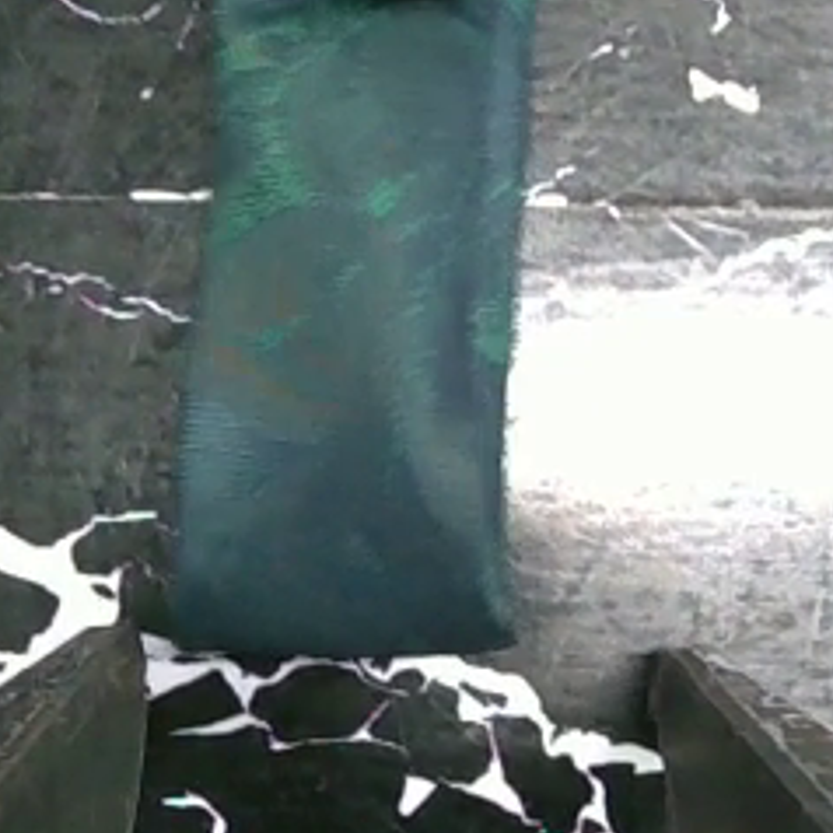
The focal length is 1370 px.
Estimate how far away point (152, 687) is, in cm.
15.4
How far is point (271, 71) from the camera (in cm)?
14.5
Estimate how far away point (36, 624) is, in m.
0.15
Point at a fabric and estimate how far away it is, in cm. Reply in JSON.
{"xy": [341, 523], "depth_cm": 13.3}
